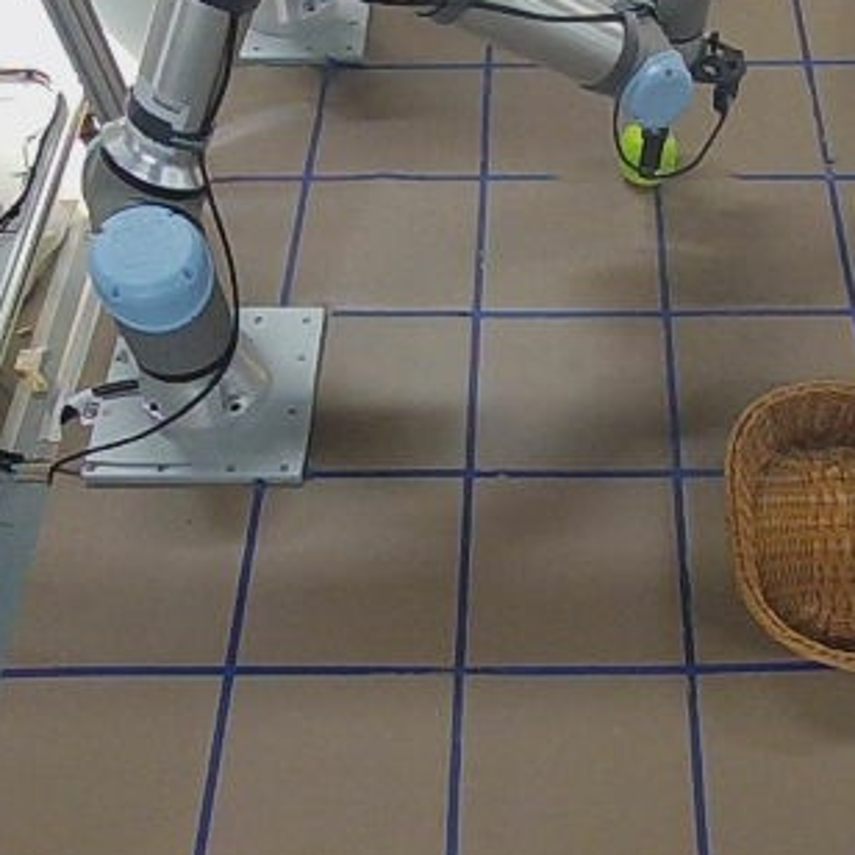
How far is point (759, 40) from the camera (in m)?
1.57
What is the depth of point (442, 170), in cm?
143.4
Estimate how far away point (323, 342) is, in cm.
127.0
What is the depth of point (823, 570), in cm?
109.4
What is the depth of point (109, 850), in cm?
97.7
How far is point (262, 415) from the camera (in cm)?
120.4
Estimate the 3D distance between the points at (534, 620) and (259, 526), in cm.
33.2
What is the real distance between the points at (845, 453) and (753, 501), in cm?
13.1
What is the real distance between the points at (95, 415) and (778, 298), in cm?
85.0
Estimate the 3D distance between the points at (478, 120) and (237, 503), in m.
0.69
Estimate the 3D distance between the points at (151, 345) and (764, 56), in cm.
101.9
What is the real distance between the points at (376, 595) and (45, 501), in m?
0.41
